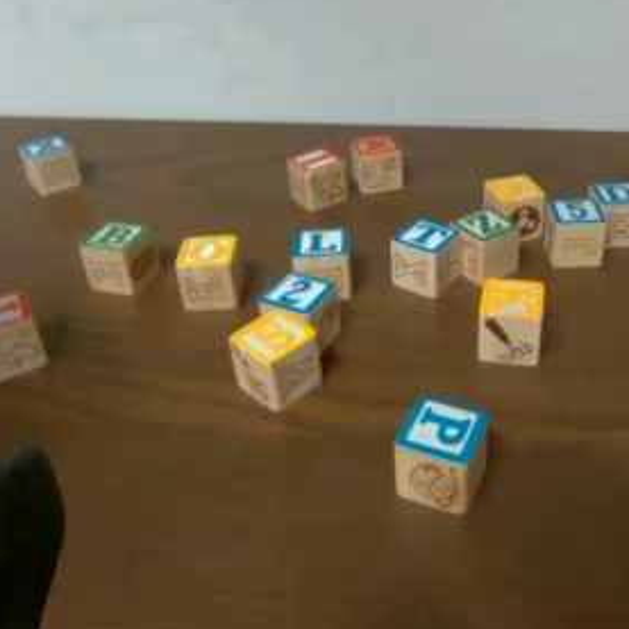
What gripper opening do I need for the block at (439, 453)?
about 36mm
the baseball-face cube at (273, 344) broader than 20mm
(Y/N)
Y
Of the block at (439, 453) and the baseball-face cube at (273, 344), which lies nearer to the camera?
the block
